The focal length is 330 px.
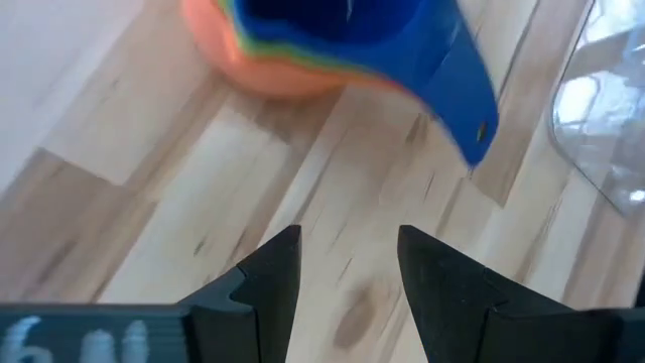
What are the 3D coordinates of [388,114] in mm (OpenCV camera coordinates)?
(34, -37, 174)

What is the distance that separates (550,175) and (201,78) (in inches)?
9.35

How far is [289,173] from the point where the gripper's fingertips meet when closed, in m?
0.056

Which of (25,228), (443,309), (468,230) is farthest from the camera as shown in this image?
(468,230)

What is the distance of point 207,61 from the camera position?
0.448 ft

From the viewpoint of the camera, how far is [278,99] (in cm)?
14.9

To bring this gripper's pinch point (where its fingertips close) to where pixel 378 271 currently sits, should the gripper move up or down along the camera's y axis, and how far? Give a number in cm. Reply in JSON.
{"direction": "down", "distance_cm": 2.7}

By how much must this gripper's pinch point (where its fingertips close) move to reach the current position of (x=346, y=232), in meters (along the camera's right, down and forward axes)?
(0.001, 0.005, 0.056)

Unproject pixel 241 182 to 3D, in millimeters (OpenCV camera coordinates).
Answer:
(-37, -1, 143)

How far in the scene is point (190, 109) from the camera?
0.134 metres

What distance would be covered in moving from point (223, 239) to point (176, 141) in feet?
0.148

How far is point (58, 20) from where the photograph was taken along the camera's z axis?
116 millimetres

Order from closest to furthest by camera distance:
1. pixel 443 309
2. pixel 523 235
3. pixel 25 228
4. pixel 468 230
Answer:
pixel 443 309
pixel 25 228
pixel 468 230
pixel 523 235

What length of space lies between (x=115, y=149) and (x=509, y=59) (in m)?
0.230

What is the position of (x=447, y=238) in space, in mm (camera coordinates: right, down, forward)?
(73, 32, 193)

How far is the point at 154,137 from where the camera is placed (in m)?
0.129

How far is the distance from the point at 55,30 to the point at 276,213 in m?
0.107

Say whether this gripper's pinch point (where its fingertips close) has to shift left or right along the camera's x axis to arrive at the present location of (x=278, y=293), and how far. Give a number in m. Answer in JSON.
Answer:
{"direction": "left", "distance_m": 0.020}

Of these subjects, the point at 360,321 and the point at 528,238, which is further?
the point at 528,238

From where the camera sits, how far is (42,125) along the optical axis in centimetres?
11.5

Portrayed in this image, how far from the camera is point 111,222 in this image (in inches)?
4.87

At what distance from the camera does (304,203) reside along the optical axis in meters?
0.156

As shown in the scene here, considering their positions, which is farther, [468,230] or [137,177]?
[468,230]

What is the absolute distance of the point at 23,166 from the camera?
4.44 inches

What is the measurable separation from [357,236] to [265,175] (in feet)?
0.186

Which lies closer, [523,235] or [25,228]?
[25,228]

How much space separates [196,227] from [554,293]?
251mm
